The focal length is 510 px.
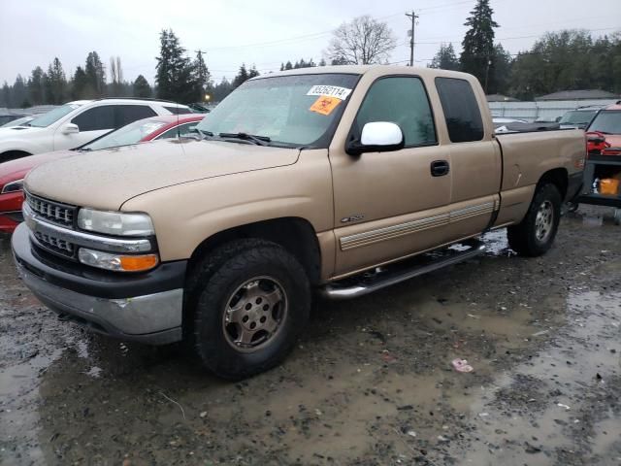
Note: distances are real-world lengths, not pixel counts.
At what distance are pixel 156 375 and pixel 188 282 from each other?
813 mm

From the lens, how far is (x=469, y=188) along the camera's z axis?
4441mm

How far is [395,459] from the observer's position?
252 cm

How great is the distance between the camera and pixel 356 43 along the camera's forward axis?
7331cm

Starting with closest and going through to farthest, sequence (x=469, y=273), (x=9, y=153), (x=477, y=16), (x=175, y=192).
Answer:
(x=175, y=192)
(x=469, y=273)
(x=9, y=153)
(x=477, y=16)

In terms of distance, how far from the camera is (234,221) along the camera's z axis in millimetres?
2883

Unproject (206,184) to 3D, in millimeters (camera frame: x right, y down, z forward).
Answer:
(-573, -264, 2812)

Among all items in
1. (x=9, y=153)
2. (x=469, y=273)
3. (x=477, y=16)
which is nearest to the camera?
(x=469, y=273)

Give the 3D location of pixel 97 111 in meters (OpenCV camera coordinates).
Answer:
(-3.75, -2.14, 9.00)

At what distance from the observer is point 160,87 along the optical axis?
61.0 meters

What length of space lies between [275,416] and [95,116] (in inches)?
304

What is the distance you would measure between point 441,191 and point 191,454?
2709 mm

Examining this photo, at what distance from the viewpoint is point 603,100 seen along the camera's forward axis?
166ft

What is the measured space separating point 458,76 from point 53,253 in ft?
12.0

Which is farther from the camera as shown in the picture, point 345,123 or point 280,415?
point 345,123

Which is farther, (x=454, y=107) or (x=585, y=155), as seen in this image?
(x=585, y=155)

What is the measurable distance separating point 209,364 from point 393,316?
184cm

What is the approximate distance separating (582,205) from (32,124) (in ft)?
33.6

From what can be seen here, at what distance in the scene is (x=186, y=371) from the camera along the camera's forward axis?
3.32m

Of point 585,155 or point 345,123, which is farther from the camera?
point 585,155

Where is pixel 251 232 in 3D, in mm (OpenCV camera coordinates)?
(-367, -3, 3203)

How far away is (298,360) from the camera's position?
3.51 meters

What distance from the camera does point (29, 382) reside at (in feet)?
10.4
